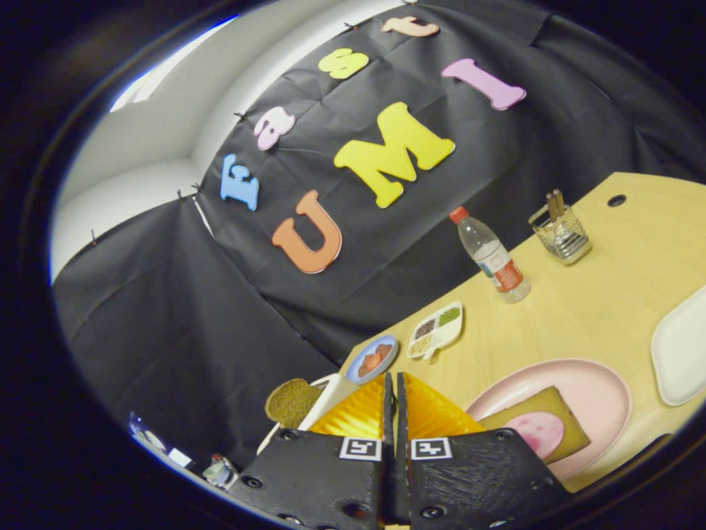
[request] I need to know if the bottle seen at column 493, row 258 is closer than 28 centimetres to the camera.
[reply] Nope.
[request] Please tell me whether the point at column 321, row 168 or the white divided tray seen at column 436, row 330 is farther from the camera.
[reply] The point at column 321, row 168.
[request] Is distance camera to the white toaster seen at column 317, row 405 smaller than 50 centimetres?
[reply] Yep.
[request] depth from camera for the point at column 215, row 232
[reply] 108.9 centimetres.
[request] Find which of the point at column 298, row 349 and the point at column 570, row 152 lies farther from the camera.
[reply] The point at column 298, row 349.
